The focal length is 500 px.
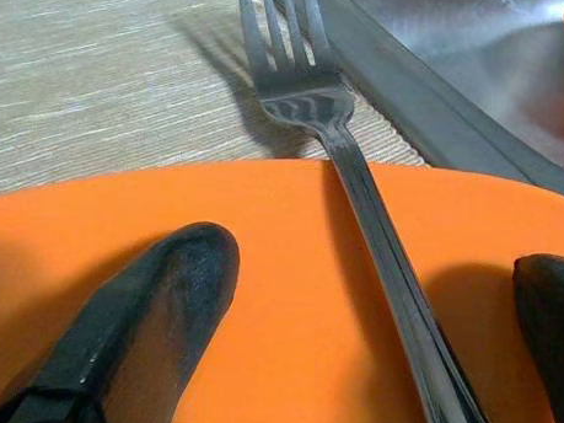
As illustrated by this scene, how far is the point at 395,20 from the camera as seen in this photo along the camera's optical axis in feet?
1.469

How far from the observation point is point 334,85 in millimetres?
163

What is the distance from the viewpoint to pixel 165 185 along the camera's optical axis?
4.76 inches

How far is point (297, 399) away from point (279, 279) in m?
0.026

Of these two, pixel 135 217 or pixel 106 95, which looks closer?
pixel 135 217

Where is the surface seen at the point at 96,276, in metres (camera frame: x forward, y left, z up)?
(0.107, 0.038, -0.014)

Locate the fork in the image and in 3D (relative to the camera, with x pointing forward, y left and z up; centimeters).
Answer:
(354, 187), at (11.8, -1.7, 0.5)

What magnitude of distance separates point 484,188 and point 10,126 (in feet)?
0.441

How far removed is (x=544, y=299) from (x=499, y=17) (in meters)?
0.475

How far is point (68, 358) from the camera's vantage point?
6.5 cm

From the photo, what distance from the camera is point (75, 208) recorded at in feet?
0.380

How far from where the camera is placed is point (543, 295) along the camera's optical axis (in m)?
0.086

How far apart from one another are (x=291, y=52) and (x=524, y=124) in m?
0.309

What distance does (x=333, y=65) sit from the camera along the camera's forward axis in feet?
0.572

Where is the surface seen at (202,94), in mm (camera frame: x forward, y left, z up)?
(164, 25, 37)

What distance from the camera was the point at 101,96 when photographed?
16.2 centimetres

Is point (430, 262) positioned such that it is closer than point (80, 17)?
Yes
